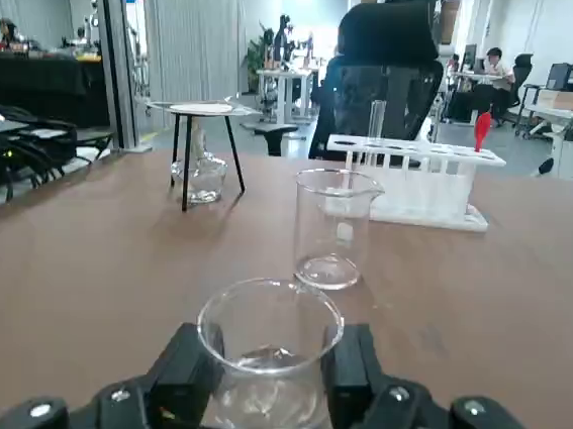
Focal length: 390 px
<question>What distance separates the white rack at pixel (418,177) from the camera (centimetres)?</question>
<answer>51.3 centimetres</answer>
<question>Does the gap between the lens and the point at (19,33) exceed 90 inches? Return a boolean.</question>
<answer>true</answer>
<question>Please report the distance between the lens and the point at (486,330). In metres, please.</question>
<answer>0.317 metres</answer>
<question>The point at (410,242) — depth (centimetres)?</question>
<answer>46.8 centimetres</answer>
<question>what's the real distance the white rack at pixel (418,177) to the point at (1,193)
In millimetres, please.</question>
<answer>585 millimetres</answer>
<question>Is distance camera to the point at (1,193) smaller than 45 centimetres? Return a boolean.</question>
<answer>false</answer>
